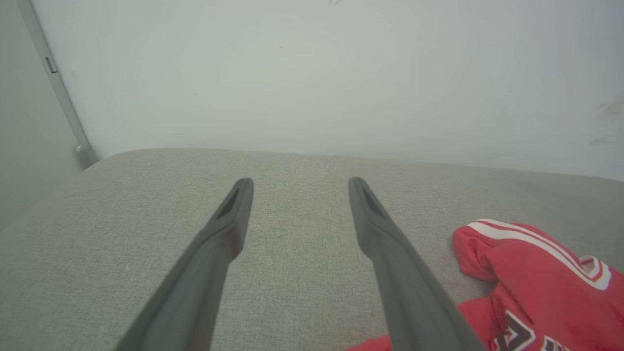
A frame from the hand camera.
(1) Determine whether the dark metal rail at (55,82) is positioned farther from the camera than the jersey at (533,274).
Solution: yep
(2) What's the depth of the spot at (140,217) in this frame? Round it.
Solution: 28 centimeters
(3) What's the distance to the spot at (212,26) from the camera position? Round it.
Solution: 49 centimeters
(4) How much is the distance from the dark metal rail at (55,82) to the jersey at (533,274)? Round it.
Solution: 92 centimeters
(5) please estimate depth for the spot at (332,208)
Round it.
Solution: 31 centimeters
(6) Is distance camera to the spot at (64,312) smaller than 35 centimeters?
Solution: yep
